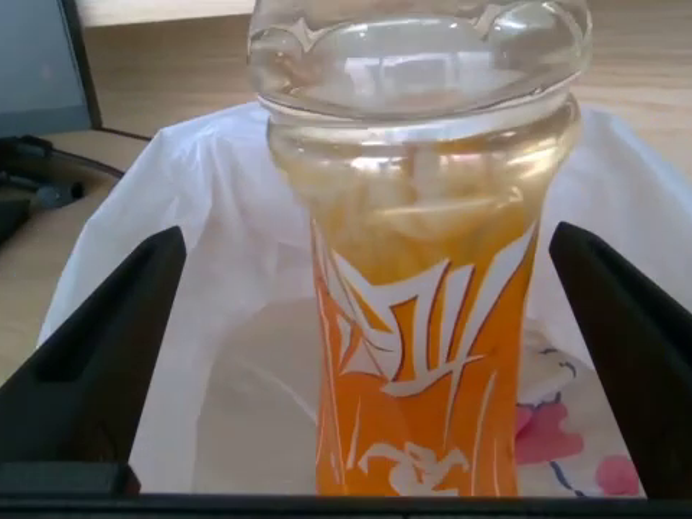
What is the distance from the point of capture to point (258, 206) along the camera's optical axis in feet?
0.59

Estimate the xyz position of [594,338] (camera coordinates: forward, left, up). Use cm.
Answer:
(10.3, -5.4, -1.7)

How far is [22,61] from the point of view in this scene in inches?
10.85

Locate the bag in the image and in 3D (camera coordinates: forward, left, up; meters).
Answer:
(202, 274), at (0.182, 0.055, -0.006)

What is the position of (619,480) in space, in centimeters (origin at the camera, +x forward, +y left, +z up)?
(18.0, -10.3, -8.4)

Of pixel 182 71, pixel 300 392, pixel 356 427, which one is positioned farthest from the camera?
pixel 182 71

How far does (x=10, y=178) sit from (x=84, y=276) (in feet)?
1.35

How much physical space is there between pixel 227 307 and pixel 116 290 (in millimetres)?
109

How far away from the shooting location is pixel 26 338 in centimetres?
28.3

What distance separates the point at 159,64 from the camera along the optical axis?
1.250 feet

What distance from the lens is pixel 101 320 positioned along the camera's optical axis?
0.287 feet

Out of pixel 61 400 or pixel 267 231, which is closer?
pixel 61 400

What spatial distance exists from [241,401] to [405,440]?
0.11 meters

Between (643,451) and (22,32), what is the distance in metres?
0.35

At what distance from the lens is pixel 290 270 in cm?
20.8

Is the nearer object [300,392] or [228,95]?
[300,392]

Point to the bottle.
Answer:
(418, 302)

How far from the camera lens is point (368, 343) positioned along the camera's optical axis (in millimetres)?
98

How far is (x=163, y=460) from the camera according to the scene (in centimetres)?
16.1
